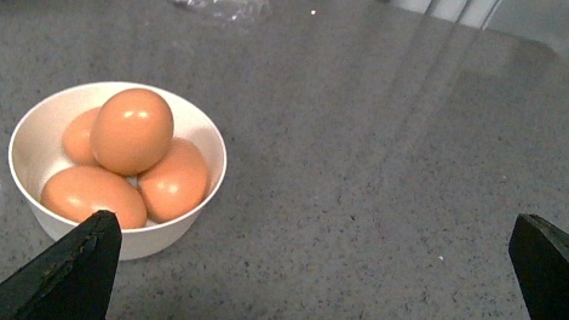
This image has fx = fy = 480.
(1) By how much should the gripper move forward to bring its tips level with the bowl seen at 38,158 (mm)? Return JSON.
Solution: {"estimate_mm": 157}
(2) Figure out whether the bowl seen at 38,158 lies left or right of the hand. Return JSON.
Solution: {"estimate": "left"}
